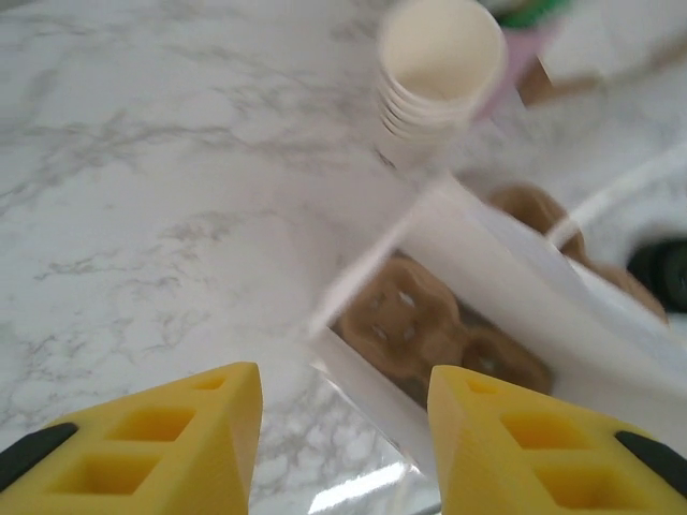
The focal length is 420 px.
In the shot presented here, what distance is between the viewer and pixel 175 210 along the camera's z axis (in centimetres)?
46.9

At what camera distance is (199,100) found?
488 mm

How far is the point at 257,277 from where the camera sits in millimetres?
460

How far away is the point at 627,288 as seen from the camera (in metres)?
0.394

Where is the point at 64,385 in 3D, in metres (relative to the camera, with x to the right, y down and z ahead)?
(-0.294, 0.137, 0.440)

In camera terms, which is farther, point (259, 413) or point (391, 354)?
point (391, 354)

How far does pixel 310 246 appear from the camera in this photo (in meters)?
0.466

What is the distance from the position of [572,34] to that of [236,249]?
44.3cm

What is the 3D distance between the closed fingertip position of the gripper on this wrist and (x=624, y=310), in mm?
191

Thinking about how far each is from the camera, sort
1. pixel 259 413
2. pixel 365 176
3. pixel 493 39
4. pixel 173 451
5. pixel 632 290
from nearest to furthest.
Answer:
pixel 173 451 → pixel 259 413 → pixel 493 39 → pixel 632 290 → pixel 365 176

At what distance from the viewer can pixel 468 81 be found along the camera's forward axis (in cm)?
30.8

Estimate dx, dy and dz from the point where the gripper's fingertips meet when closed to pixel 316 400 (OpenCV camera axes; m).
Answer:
(-0.028, 0.123, 0.347)

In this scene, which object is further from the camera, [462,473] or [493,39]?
[493,39]

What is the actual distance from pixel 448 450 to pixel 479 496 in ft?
0.058

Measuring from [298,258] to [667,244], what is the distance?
0.392 m

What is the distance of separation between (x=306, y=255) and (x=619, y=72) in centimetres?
40.9

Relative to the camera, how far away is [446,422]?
82 mm

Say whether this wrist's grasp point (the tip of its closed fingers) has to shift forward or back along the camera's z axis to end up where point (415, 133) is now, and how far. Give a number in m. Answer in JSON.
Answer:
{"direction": "forward", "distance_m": 0.252}

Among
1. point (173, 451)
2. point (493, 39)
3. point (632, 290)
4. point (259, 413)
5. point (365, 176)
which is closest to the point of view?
point (173, 451)

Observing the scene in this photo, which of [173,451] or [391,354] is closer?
[173,451]

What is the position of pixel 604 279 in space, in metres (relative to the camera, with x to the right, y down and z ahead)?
(0.253, 0.022, 0.398)

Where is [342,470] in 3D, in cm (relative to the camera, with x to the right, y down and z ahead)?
(0.1, 22.2, 43.2)

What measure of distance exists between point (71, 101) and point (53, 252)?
0.180 m

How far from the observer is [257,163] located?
1.570 feet

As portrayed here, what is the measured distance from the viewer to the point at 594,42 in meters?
0.462

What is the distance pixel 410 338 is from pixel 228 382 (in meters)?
0.373

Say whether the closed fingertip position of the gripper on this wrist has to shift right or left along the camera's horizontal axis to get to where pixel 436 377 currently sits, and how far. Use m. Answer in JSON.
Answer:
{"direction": "right", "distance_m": 0.019}
